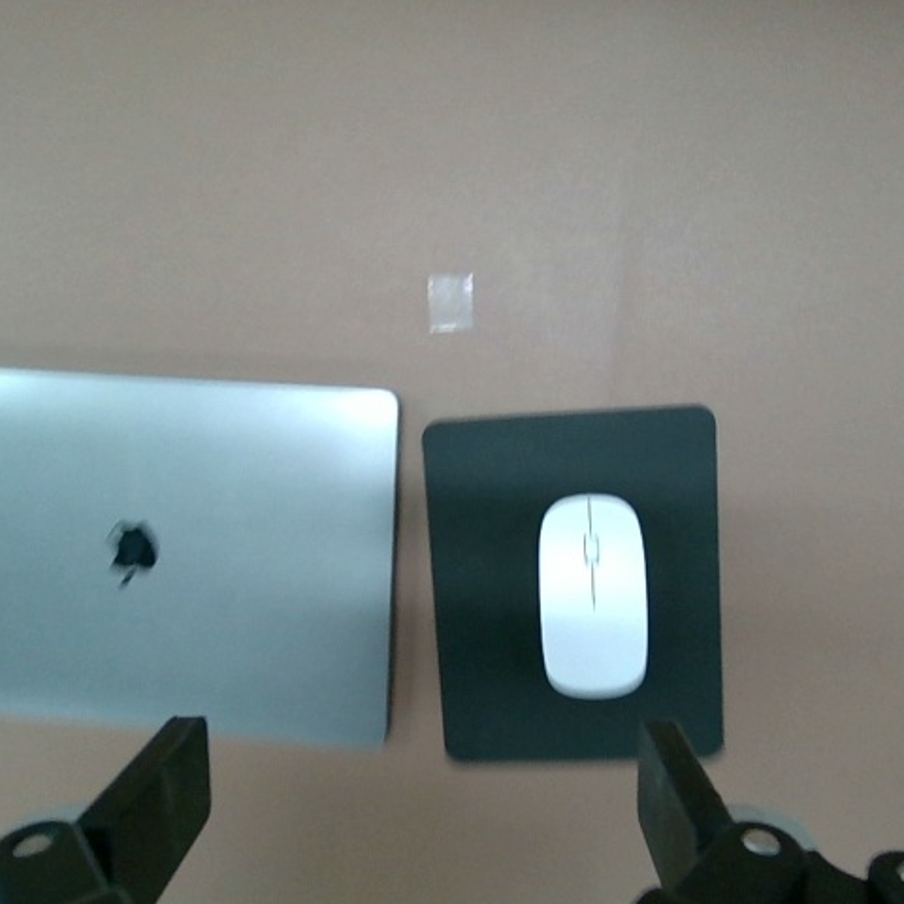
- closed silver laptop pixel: (145, 556)
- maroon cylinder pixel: no maroon cylinder in this image
